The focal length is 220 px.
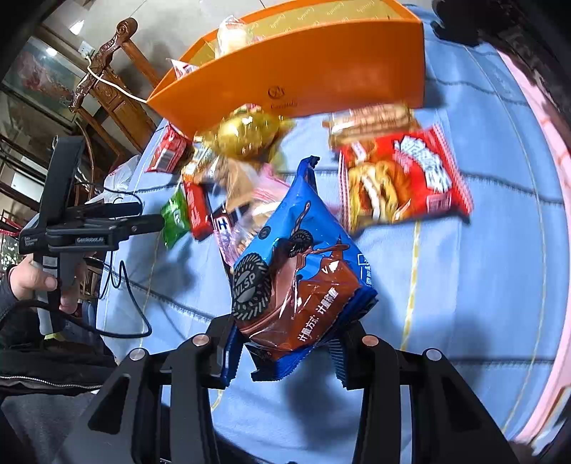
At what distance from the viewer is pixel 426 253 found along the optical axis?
0.151 metres

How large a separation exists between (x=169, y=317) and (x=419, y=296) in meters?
0.266

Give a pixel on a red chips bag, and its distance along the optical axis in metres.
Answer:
(403, 175), 0.147 metres

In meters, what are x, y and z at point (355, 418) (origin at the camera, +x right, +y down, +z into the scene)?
(0.057, 0.145, 0.131)

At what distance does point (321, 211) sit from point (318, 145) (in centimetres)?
16.0

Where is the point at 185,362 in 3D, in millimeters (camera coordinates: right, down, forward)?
(-34, 40, 60)

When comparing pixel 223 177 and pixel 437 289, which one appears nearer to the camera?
pixel 437 289

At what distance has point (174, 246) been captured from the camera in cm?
26.0

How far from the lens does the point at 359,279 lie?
0.246 feet

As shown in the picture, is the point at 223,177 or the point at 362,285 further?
the point at 223,177

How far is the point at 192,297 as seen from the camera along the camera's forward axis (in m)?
0.226

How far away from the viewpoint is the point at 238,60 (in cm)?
15.9

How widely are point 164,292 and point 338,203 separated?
23.2cm

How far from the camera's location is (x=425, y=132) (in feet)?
0.493

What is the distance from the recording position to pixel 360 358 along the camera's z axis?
0.227ft

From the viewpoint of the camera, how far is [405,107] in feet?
0.534

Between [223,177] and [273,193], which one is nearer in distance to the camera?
[273,193]

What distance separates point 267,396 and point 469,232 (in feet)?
0.746
